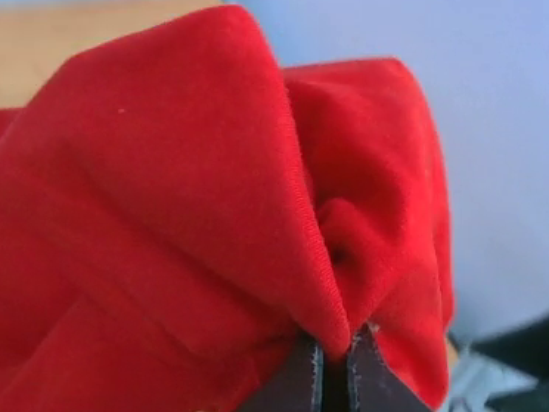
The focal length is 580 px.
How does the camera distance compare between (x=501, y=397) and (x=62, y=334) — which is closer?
(x=62, y=334)

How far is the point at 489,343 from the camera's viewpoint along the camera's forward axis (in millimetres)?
483

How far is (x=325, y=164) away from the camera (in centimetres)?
15.4

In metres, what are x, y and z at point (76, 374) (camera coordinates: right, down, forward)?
(-0.055, 0.047, 0.165)

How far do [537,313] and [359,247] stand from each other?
80.9cm

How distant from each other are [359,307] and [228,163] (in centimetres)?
4.7

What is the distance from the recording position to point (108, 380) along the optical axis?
16.3cm

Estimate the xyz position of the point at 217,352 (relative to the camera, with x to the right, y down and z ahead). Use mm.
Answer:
(-14, 36, 144)

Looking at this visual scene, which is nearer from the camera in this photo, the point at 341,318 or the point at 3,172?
the point at 341,318

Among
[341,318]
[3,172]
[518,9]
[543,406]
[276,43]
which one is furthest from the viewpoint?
[276,43]

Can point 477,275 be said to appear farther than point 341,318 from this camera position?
Yes

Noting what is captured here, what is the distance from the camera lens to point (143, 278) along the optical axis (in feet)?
0.506

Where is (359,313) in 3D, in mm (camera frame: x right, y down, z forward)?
(19, 25, 129)

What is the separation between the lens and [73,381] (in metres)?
0.165

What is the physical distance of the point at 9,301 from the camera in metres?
0.189

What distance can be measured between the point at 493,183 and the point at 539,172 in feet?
0.229

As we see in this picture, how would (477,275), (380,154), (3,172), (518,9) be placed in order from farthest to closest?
(477,275)
(518,9)
(3,172)
(380,154)

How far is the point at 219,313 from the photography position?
14.4 centimetres

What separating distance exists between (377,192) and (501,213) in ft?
2.424

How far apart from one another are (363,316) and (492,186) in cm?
74.8

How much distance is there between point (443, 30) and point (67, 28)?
1.600 ft

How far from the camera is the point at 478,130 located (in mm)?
801

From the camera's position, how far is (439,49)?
803 mm
